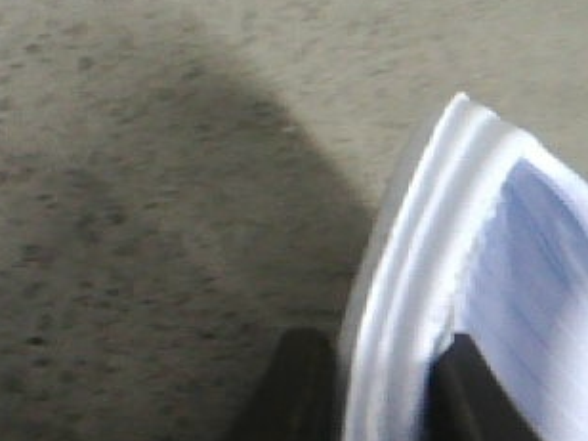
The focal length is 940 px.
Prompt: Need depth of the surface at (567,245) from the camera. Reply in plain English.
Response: In camera coordinates, the surface at (567,245) has a depth of 0.140 m.

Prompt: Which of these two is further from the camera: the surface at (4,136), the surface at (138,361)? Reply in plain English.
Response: Comparing how far the surface at (4,136) and the surface at (138,361) are from the camera, the farther is the surface at (138,361).

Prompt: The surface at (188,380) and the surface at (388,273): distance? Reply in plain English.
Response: The vector from the surface at (188,380) to the surface at (388,273) has a length of 0.116 m.

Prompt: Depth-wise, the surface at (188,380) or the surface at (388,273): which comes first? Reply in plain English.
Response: When the surface at (188,380) and the surface at (388,273) are compared by distance to the camera, the closer is the surface at (388,273).

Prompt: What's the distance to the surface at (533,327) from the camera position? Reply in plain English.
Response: From where the picture was taken, the surface at (533,327) is about 0.138 m away.

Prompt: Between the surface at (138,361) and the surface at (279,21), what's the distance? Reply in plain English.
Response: A straight line from the surface at (138,361) to the surface at (279,21) would be 0.092 m long.

